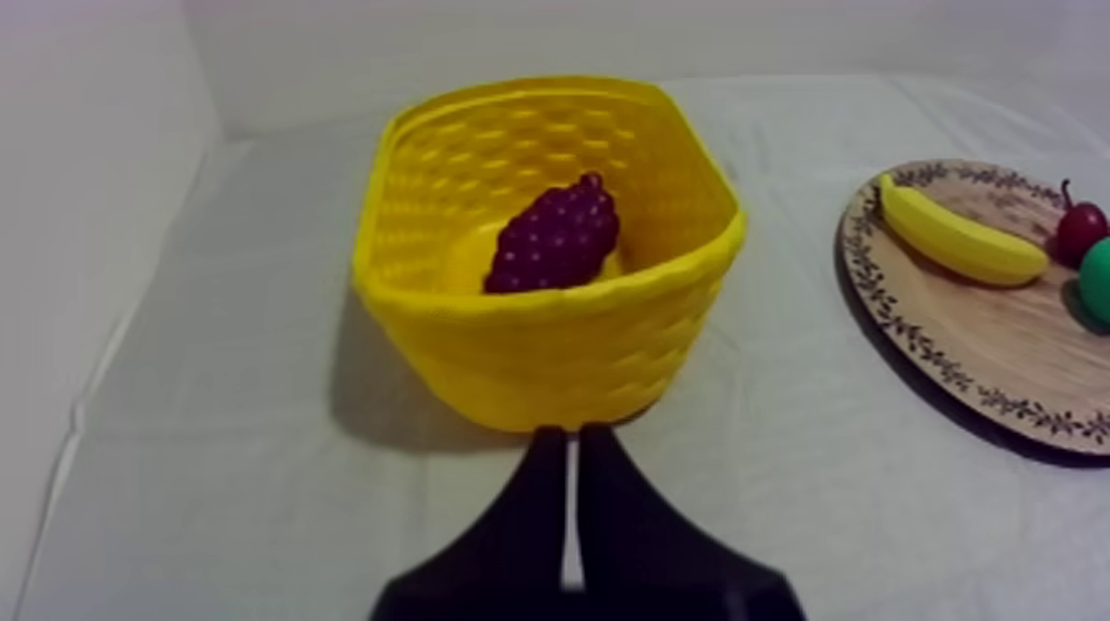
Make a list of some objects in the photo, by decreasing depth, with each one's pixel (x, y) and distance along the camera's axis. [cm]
- yellow basket: [453, 167], 45.1 cm
- purple grape bunch: [564, 238], 40.6 cm
- red cherry: [1082, 225], 38.7 cm
- yellow banana: [977, 251], 38.5 cm
- green round fruit: [1094, 276], 34.7 cm
- brown wooden plate: [1028, 360], 34.4 cm

